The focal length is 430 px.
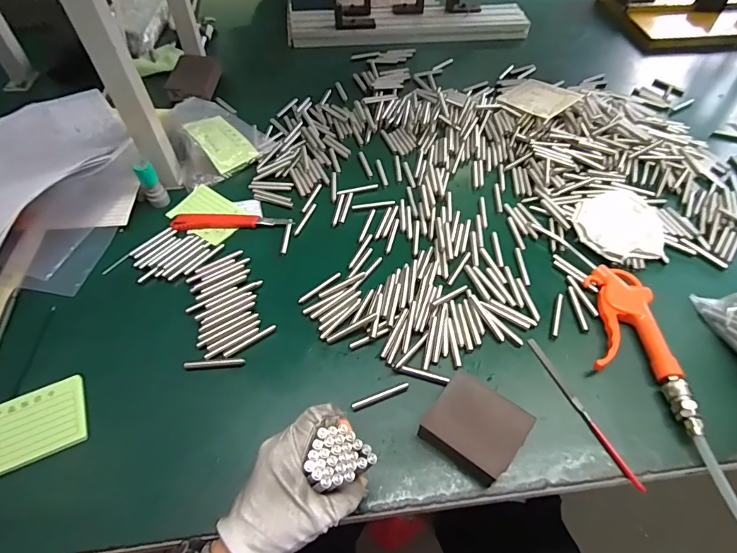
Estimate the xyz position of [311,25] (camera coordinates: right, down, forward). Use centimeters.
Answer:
(-11.4, -50.4, 86.4)

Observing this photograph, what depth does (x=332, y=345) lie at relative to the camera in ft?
1.46

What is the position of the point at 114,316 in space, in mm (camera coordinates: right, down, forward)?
(-289, 46, 499)

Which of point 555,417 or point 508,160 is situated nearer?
point 555,417

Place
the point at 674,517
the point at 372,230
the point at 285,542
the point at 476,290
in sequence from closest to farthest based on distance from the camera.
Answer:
the point at 285,542 < the point at 476,290 < the point at 372,230 < the point at 674,517

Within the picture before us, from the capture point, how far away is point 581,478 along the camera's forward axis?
36.4 centimetres

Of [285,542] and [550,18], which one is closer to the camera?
[285,542]

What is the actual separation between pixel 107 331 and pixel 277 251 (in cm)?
21.1

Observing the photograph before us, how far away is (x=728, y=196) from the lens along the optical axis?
0.57m

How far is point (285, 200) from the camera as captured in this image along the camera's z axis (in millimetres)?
582

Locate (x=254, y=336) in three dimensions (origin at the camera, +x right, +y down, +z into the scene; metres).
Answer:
(-0.120, 0.063, 0.456)

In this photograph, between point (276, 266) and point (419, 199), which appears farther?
point (419, 199)

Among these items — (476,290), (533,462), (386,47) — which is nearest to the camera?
(533,462)

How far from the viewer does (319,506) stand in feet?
1.01

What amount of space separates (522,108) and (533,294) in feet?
1.18

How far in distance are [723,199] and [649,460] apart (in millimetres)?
414

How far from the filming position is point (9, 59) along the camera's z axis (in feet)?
2.41

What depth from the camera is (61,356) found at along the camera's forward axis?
0.47 meters

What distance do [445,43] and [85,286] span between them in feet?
2.56

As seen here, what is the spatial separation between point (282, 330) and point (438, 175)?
31.5cm

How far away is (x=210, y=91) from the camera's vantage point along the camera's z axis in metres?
0.74

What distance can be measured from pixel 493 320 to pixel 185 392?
1.416ft

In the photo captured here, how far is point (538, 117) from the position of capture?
66.4 cm
